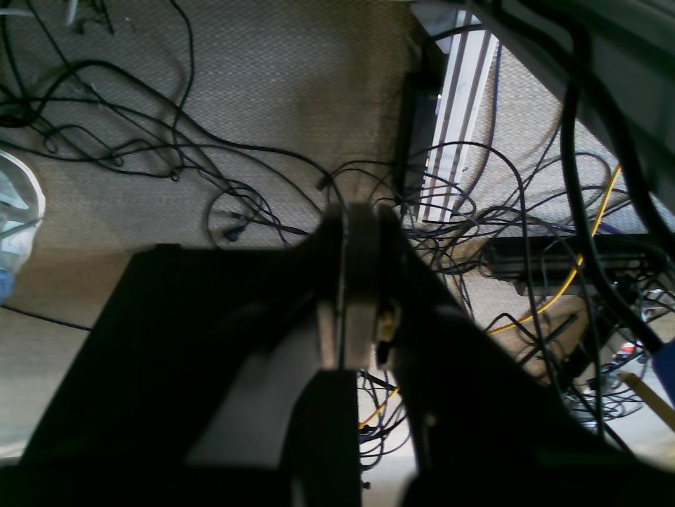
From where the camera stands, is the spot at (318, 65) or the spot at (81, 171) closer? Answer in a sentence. In the comparison between the spot at (318, 65) and the spot at (81, 171), the closer to the camera is the spot at (318, 65).
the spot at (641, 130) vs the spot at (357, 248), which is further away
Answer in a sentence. In terms of distance to the camera, between the spot at (641, 130) and the spot at (357, 248) the larger belongs to the spot at (641, 130).
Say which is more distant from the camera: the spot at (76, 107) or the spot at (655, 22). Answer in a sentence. Of the spot at (76, 107) and the spot at (655, 22), the one with the larger depth is the spot at (76, 107).
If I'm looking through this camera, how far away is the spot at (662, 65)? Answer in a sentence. The depth of the spot at (662, 65) is 7.1in.
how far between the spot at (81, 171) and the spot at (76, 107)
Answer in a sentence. A string stretched from the spot at (81, 171) to the spot at (76, 107) would measure 5.2in.
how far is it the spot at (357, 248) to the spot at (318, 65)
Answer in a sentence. Measured in 3D, the distance from the spot at (357, 248) to the spot at (318, 65) is 24.3in.
